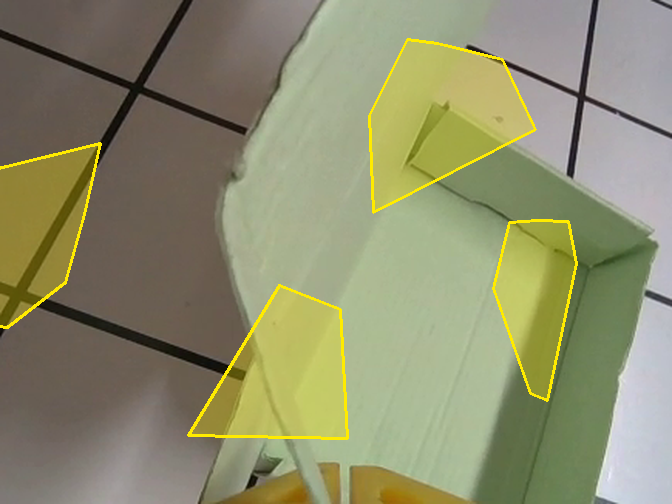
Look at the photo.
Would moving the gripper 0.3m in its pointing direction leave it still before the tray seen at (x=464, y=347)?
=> No.
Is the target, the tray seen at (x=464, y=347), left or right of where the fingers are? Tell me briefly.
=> Right, as far as I can tell.
